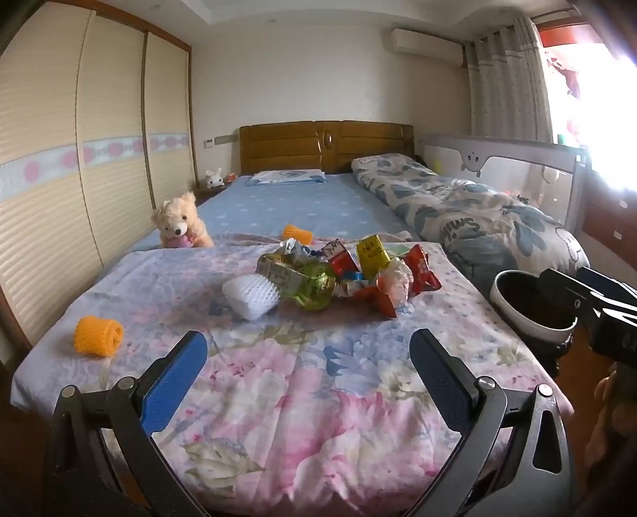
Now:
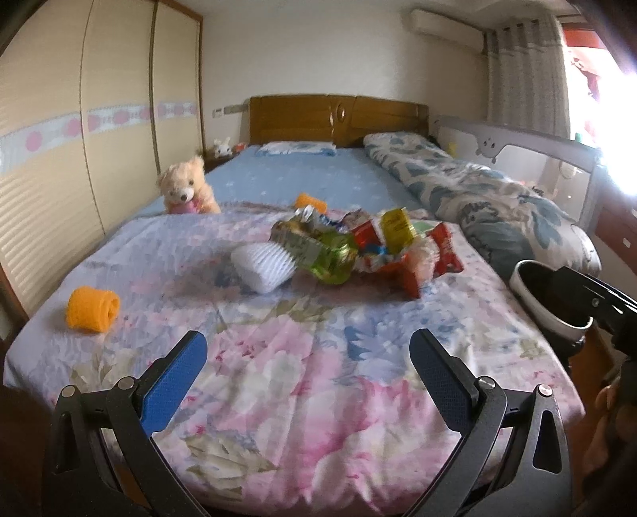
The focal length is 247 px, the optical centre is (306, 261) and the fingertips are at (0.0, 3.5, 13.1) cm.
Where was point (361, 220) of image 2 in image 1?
[338, 249]
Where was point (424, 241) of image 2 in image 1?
[398, 265]
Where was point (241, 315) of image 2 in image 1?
[232, 340]
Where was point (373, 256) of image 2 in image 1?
[349, 282]
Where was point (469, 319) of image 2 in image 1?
[445, 334]
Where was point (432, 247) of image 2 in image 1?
[405, 270]
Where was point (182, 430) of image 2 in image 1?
[181, 438]
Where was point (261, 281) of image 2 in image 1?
[249, 310]
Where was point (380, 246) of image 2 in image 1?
[356, 272]
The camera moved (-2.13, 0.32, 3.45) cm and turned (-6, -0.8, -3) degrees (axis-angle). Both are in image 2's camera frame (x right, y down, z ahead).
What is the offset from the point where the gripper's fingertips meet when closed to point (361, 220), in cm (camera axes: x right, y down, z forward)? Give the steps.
Same point in image 1: (338, 249)
Lens distortion: too large to triangulate
Depth by eye ~ 31.6 cm
Right of the camera ~ 7.2 cm
Down from the camera ~ -5.4 cm
Offset = (right, down, depth) - fingertips = (7.2, -5.4, 31.6) - (0.0, 3.5, 13.1) = (7.2, -8.9, 18.5) cm
Between the fingers? no
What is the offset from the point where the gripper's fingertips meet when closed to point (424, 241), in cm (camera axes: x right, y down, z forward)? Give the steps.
Same point in image 1: (398, 265)
Lens distortion: too large to triangulate
Depth by eye ~ 30.2 cm
Right of the camera ~ 15.8 cm
Down from the camera ~ -2.6 cm
Offset = (right, down, depth) - fingertips = (15.8, -2.6, 30.2) - (0.0, 3.5, 13.1) = (15.8, -6.1, 17.1) cm
Between the fingers? no
